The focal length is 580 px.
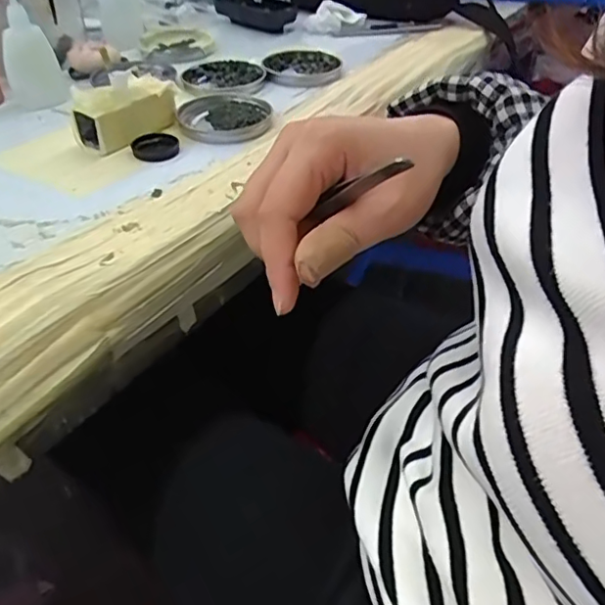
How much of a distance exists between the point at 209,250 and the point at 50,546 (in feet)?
1.312

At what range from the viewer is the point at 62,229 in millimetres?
373

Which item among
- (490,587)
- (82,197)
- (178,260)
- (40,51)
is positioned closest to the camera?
(490,587)

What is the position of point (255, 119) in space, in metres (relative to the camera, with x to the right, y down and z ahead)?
(-0.040, -0.154, 0.492)

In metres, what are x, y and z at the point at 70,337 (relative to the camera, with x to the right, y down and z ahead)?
(-0.120, 0.018, 0.303)

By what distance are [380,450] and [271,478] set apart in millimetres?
104

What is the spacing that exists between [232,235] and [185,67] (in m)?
0.277

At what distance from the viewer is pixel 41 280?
1.050 feet

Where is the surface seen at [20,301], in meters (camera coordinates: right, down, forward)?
(-0.147, -0.001, 0.304)

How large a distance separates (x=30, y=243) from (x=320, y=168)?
20.4cm

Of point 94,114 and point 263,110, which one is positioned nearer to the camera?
point 94,114

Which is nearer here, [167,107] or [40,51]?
[167,107]

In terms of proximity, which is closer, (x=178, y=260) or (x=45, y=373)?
(x=45, y=373)

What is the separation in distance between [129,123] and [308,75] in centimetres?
20.3

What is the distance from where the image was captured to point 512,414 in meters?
0.180

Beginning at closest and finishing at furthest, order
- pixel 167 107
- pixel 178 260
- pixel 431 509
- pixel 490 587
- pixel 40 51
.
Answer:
1. pixel 490 587
2. pixel 431 509
3. pixel 178 260
4. pixel 167 107
5. pixel 40 51

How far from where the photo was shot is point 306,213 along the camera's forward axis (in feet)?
0.860

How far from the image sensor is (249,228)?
264 millimetres

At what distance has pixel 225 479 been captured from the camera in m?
0.414

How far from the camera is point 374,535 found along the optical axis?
0.316 metres

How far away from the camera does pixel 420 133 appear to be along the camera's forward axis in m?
0.291

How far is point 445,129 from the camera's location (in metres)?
0.303

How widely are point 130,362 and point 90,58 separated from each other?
14.84 inches
